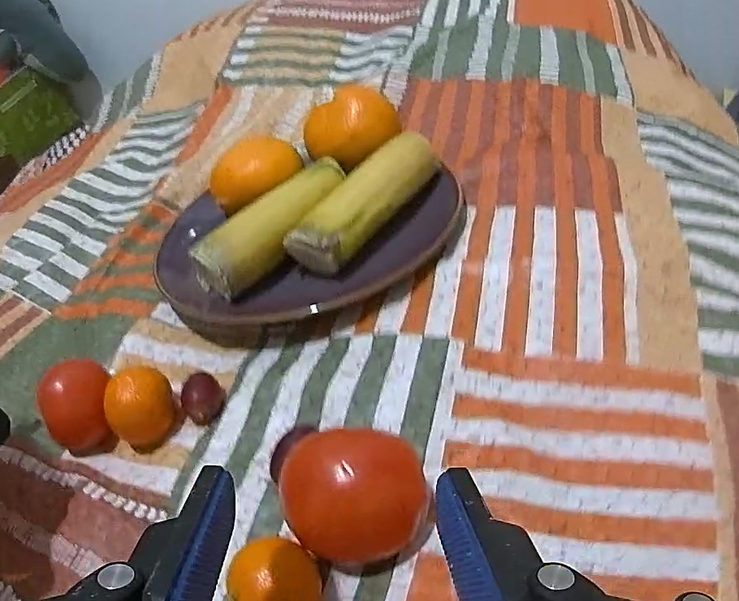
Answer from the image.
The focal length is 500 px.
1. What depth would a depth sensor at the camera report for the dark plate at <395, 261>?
~26.0 centimeters
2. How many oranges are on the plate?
Two oranges.
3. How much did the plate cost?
Can't tell from the photo.
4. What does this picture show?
A gripper reaches toward a large red tomato on a striped patchwork cloth, with other fruit nearby and a dark plate holding oranges and two yellow-green, corn-like pieces.
